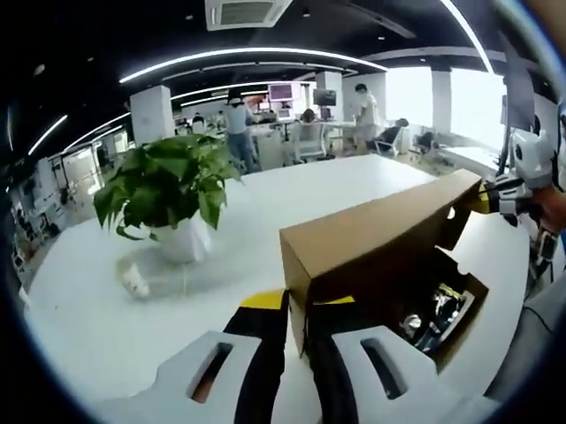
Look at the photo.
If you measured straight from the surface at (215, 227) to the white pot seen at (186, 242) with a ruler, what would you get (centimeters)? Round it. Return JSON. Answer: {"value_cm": 14}
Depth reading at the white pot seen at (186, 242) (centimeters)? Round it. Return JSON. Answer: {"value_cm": 38}
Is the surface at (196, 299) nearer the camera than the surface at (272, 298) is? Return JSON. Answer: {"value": false}
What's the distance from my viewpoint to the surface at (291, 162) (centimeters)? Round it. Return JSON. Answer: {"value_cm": 298}
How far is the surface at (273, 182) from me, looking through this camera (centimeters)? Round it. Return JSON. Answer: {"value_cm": 84}
